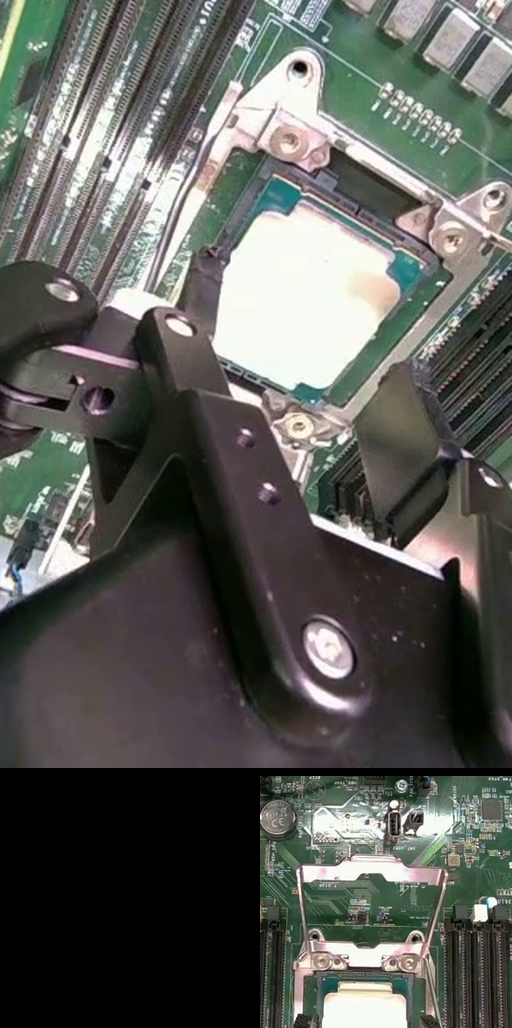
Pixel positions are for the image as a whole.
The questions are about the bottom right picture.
**Question:** Determine whether the coin battery at (277, 818) is narrower than 0.4 inches. (Y/N)
**Answer:** N

**Question:** Depth estimate for the cpu cover at (372, 866), please. (in inches)
**Answer:** 5.2

